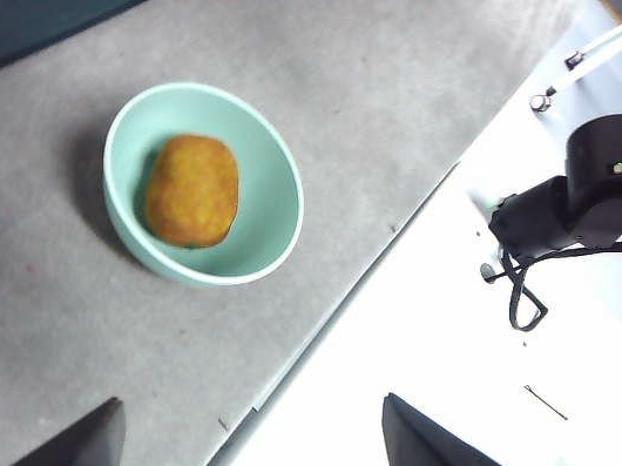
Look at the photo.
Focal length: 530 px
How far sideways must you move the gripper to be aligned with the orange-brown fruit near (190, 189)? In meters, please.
0.038 m left
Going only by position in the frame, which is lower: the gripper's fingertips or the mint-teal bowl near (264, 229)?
the gripper's fingertips
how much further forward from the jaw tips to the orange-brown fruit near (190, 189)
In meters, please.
0.197 m
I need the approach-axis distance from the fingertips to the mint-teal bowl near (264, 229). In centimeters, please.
22.0 cm
